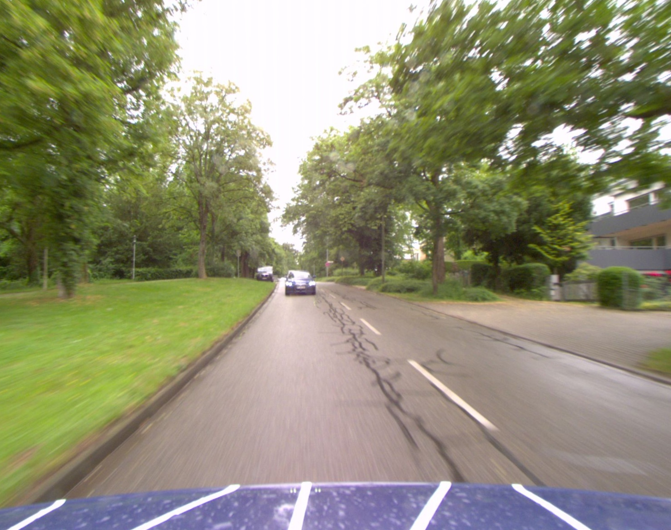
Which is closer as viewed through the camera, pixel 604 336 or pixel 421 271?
pixel 604 336

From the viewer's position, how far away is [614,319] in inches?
537

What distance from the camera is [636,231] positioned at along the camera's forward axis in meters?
27.1

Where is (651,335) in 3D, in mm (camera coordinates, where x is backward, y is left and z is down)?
(-10903, -7867, 1785)

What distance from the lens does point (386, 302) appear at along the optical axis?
21639mm

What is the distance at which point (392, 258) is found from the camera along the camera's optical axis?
41.6m

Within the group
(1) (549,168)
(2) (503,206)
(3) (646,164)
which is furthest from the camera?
(2) (503,206)

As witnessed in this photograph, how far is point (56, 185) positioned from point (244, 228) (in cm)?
2207

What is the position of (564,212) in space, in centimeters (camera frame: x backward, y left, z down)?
(-2210, -1159, -265)

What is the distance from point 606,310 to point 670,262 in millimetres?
11610

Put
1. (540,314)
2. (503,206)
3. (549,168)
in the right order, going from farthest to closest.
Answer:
(503,206) → (540,314) → (549,168)

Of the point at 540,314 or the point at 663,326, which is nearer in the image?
the point at 663,326

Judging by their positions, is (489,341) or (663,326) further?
(663,326)

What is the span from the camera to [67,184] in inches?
545

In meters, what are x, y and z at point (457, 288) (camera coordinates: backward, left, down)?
(-24.93, -7.05, 1.43)

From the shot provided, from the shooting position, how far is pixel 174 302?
16.2 meters

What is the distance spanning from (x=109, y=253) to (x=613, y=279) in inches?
1428

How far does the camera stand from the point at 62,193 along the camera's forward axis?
13032 mm

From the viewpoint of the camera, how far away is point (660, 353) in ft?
29.0

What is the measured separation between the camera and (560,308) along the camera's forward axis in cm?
1777

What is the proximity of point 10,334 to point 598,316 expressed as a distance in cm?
1716

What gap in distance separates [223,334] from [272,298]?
13.6 m

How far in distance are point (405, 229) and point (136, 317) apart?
115ft
